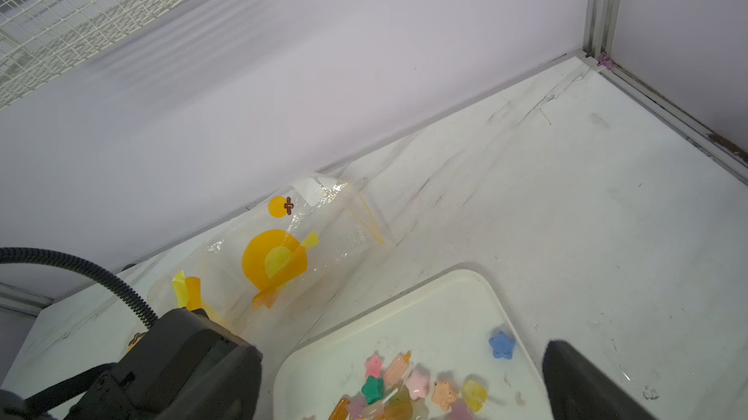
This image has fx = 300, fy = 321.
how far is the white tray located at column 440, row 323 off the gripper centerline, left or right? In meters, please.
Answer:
0.046 m to the right
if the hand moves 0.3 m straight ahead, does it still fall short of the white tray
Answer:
no
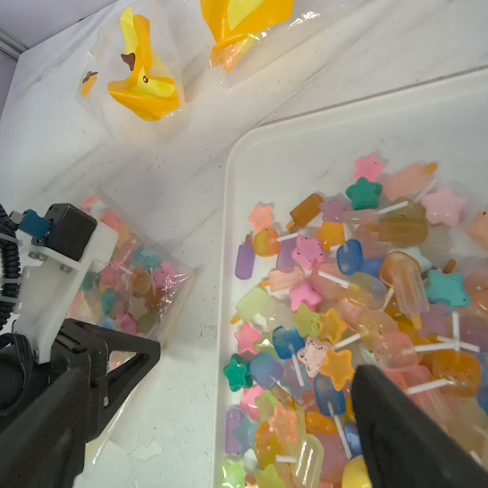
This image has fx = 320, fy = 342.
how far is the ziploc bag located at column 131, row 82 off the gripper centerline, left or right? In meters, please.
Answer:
0.096 m to the left
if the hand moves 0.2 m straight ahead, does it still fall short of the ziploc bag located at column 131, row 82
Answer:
yes
